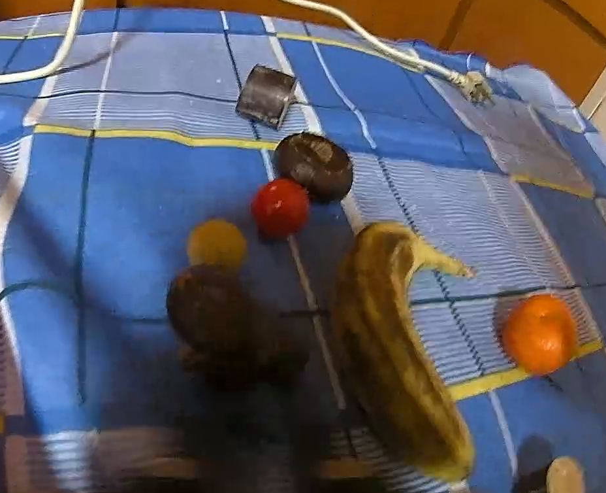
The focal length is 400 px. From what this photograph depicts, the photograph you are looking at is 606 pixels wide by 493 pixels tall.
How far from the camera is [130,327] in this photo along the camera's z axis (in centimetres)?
13.2

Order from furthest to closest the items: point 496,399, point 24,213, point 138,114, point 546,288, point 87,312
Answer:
point 546,288 → point 138,114 → point 496,399 → point 24,213 → point 87,312

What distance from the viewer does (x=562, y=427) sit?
168 mm

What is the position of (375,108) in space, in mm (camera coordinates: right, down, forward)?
(58, -107, 297)

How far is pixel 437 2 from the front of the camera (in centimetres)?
41.0

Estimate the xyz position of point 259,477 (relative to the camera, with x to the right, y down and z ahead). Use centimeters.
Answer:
(-1.3, 7.6, 11.6)

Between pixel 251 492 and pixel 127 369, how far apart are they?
0.057 m

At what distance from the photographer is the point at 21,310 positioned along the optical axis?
4.24 inches

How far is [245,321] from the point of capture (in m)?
0.126

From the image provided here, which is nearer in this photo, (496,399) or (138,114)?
(496,399)

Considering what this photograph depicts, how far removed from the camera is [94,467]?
0.309 feet

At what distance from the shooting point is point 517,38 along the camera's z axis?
472 mm

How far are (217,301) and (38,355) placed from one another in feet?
0.201

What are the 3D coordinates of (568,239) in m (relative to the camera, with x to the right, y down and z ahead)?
(0.227, -0.011, 0.287)

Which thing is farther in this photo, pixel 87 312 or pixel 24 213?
pixel 24 213

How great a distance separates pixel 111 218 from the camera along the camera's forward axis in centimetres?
16.1

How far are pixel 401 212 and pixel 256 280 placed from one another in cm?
10.4

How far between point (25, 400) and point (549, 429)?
236mm

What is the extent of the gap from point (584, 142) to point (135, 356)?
641mm

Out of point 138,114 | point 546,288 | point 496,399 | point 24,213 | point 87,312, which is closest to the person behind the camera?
point 87,312

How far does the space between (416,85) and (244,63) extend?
0.170m

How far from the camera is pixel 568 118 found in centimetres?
51.3

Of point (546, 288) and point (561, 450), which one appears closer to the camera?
point (561, 450)
